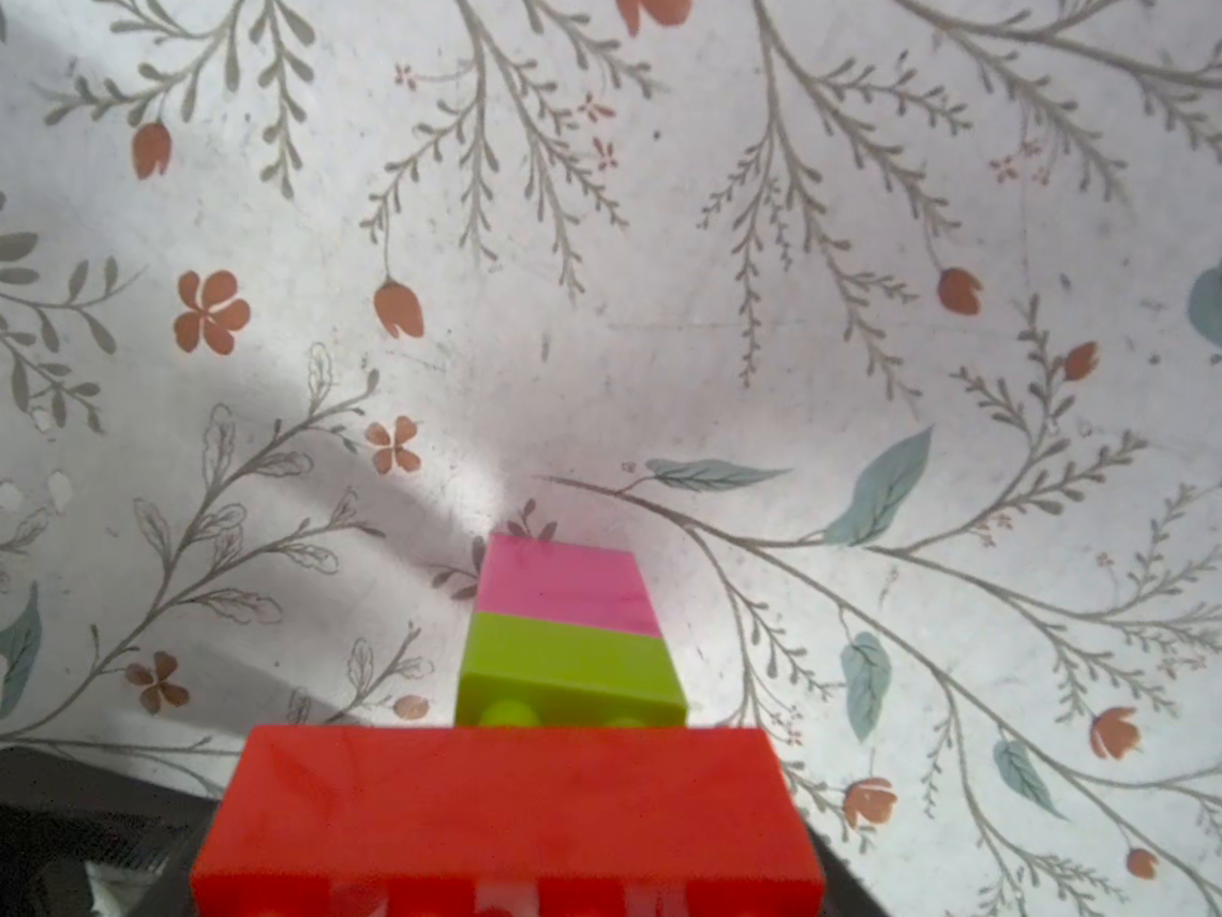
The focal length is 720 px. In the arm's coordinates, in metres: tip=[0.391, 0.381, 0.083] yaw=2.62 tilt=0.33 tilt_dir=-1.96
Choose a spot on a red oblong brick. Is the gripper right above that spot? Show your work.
Red oblong brick: at (509, 818)
Where the gripper would land: (510, 855)
Gap right in the picture ≈ 0.000 m
Gap up in the picture ≈ 0.017 m
Picture right, in the arm's axes = (cos(yaw), sin(yaw)) = (cos(2.62), sin(2.62)) = (-0.867, 0.498)
Picture up, in the arm's axes = (-sin(yaw), cos(yaw)) = (-0.498, -0.867)
Move = gap right * picture right + gap up * picture up = 0.000 * (-0.867, 0.498) + 0.017 * (-0.498, -0.867) = (-0.008, -0.015) m
New position = tip + move = (0.391, 0.381) + (-0.008, -0.015) = (0.383, 0.366) m
Distance to move = sqrt((-0.008)^2 + (-0.015)^2) = 0.017 m
Lined up (within 0.02 m)? 0.017 < 0.02, so yes
